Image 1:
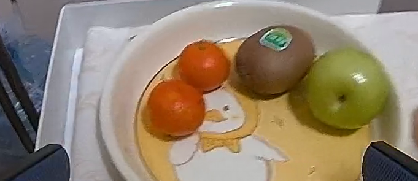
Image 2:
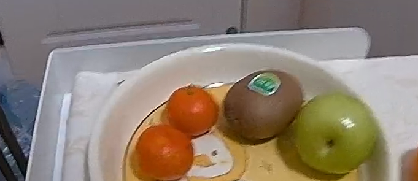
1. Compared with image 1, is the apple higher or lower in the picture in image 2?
lower
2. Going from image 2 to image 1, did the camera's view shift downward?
yes
